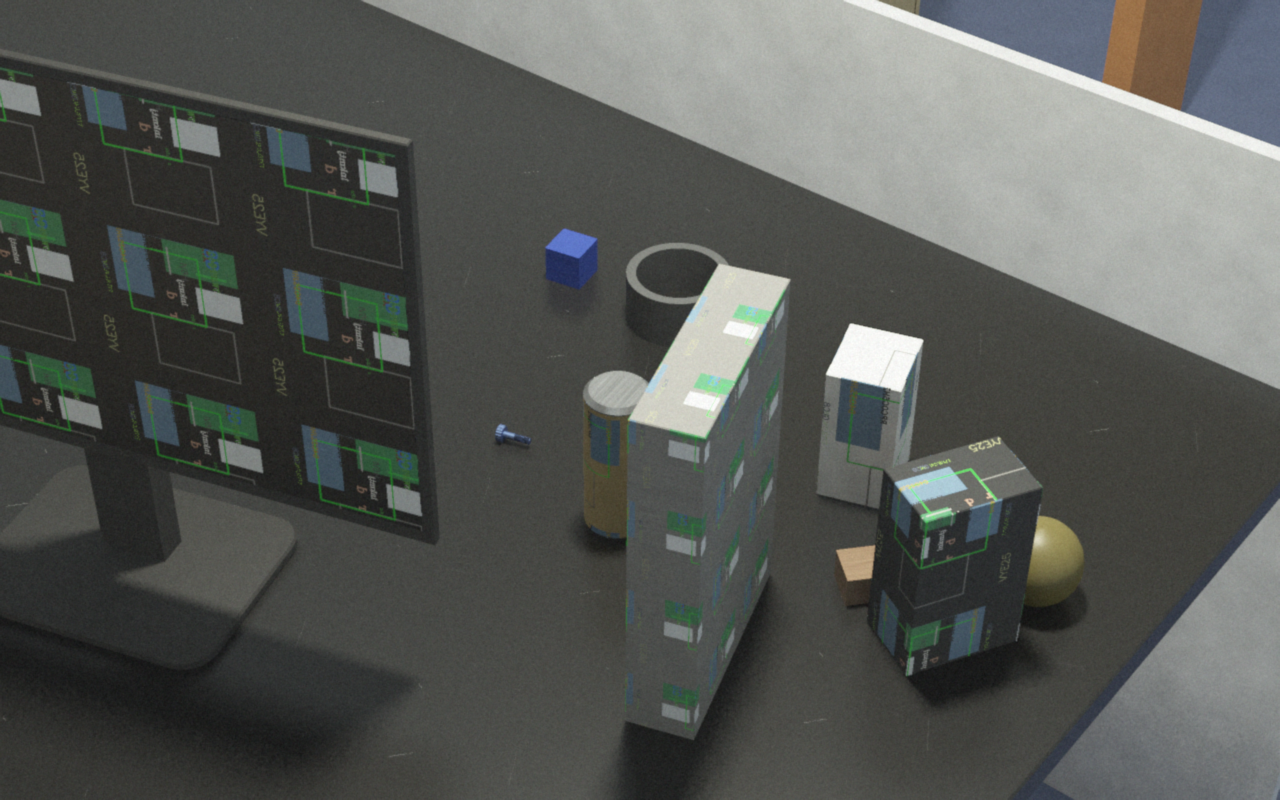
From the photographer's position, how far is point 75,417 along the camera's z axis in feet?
5.076

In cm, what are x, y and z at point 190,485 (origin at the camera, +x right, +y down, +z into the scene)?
(-36.5, 7.0, 171.3)

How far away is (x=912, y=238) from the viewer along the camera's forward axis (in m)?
1.998

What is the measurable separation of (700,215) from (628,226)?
0.236 feet

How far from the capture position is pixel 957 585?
4.969 ft

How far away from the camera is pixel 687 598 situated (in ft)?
4.656

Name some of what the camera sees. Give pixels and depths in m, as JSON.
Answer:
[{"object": "box", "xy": [867, 413], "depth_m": 1.643}, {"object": "monitor", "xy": [199, 348], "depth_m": 1.454}]

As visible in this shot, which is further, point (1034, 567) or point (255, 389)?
point (1034, 567)

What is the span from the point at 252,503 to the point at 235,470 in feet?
0.601

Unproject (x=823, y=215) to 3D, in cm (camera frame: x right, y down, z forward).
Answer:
(17.7, -17.8, 202.7)

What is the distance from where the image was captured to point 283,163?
1.324 m

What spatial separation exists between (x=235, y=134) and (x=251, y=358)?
18.2 centimetres

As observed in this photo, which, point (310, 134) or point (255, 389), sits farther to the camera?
point (255, 389)

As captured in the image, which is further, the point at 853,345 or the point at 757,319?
the point at 853,345

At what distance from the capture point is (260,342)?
56.23 inches

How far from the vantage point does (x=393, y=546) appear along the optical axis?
5.442ft

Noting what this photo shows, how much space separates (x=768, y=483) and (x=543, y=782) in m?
0.273

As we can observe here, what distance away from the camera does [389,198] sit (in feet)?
4.295
